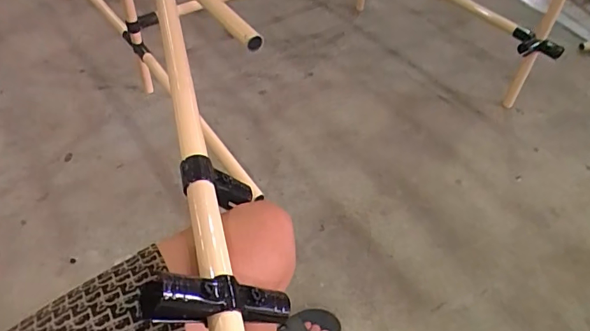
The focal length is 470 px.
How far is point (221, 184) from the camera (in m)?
0.456
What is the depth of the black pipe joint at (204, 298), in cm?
39.1
